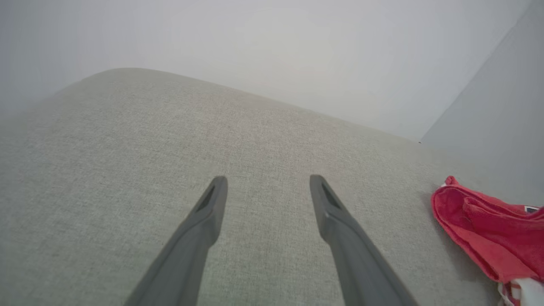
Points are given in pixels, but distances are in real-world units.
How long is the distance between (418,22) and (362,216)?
570 millimetres

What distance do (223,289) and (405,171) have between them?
0.296m

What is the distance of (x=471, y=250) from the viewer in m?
0.205

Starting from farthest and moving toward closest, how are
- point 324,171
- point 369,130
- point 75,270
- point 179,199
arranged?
point 369,130, point 324,171, point 179,199, point 75,270

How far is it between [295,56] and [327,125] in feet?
1.021

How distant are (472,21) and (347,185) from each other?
0.615 m

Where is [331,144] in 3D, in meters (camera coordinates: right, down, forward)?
(0.094, -0.002, 0.324)

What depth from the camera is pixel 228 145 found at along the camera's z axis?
10.45 inches

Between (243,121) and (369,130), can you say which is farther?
(369,130)

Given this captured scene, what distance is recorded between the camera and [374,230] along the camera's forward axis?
0.215 metres

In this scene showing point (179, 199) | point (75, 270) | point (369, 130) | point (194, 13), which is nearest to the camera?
point (75, 270)

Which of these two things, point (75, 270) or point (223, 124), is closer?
point (75, 270)

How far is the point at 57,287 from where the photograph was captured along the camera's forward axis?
0.420 feet

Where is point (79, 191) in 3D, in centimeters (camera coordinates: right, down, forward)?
(-16.9, 4.1, 17.8)

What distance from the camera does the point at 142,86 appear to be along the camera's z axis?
0.350 metres

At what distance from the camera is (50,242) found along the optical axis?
0.145m

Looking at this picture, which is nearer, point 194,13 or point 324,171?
point 324,171

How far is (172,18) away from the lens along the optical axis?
0.534 metres

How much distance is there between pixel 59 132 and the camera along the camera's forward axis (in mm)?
228

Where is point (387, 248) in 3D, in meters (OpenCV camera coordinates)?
(0.116, 0.102, 0.203)

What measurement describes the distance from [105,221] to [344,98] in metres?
0.655

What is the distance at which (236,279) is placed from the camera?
157 millimetres

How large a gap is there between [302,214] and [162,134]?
191 mm
